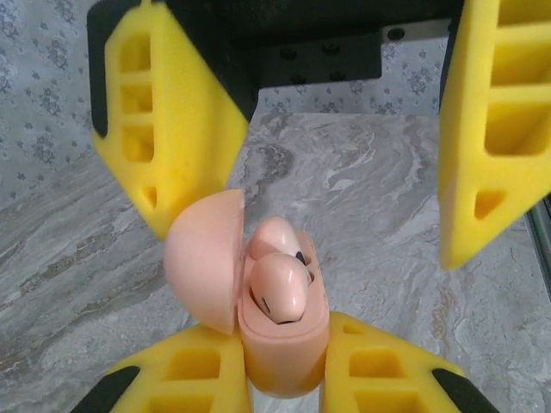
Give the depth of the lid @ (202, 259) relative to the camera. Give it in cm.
It's 6.7 cm away.
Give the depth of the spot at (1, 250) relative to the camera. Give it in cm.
It's 43.3 cm away.
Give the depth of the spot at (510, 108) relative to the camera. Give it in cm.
It's 6.2 cm away.
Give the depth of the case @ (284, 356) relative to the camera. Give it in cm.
It's 6.7 cm away.
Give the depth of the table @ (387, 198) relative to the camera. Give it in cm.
It's 41.3 cm away.
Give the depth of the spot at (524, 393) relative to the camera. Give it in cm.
It's 22.7 cm away.
